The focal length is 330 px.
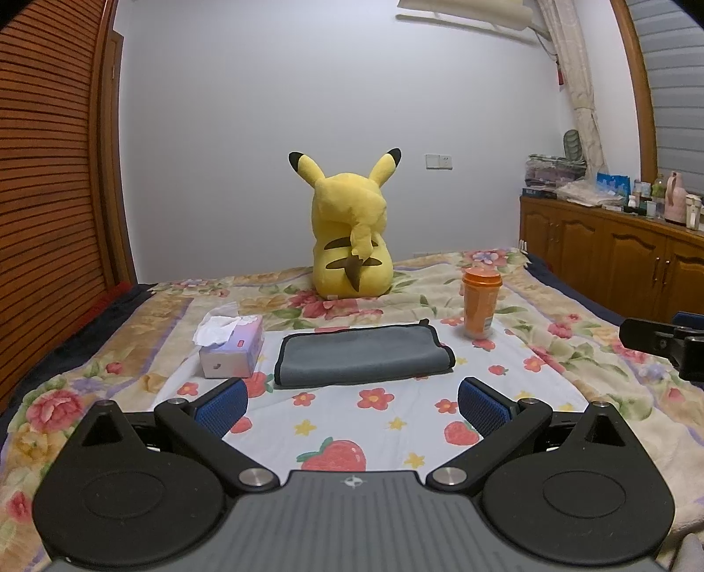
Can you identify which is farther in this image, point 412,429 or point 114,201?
point 114,201

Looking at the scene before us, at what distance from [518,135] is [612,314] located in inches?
62.60

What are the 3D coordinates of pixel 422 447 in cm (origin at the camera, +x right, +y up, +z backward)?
(8.3, -17.8, -37.7)

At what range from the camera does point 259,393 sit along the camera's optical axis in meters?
0.499

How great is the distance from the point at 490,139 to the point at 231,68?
166.5 cm

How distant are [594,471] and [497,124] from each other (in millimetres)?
2244

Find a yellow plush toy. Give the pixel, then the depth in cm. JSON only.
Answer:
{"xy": [350, 233], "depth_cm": 89.4}

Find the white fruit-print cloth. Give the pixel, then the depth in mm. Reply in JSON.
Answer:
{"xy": [379, 423], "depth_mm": 429}

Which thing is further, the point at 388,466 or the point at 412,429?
the point at 412,429

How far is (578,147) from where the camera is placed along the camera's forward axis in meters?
1.613

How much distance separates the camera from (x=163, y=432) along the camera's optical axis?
80 mm

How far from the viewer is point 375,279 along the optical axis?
3.007 feet

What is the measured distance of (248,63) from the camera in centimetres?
145.6

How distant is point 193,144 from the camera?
1.592 metres

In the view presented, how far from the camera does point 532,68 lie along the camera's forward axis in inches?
62.57

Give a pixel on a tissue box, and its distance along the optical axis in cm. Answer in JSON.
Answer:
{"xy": [231, 348], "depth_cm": 52.5}

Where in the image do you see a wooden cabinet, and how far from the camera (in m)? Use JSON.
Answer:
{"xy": [616, 251], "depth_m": 1.150}

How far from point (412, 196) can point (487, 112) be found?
2.570ft

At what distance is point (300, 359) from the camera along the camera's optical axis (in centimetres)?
56.5

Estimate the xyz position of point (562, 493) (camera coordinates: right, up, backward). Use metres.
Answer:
(0.041, -0.037, -0.047)

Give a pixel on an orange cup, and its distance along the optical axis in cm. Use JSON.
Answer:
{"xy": [480, 304], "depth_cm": 61.3}

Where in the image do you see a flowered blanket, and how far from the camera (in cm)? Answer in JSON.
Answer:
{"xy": [572, 317], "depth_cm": 73.8}

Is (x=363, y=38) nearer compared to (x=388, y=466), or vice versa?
(x=388, y=466)
